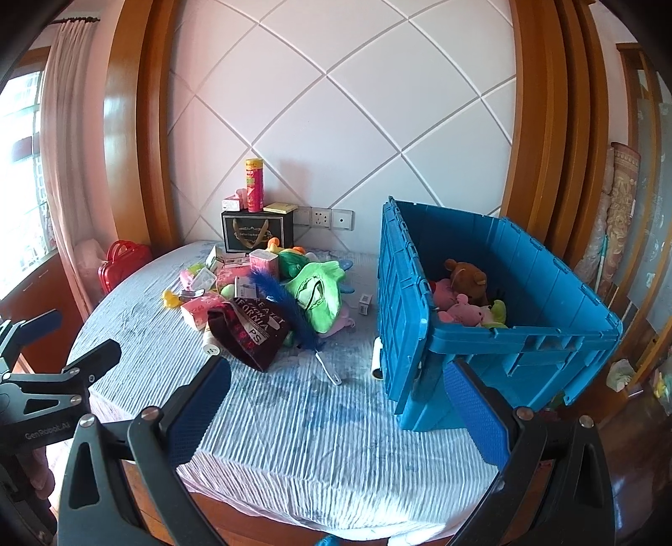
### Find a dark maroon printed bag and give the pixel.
252,329

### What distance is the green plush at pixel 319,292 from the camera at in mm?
Its depth is about 634 millimeters.

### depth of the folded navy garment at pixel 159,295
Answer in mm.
The camera can't see the folded navy garment from here.

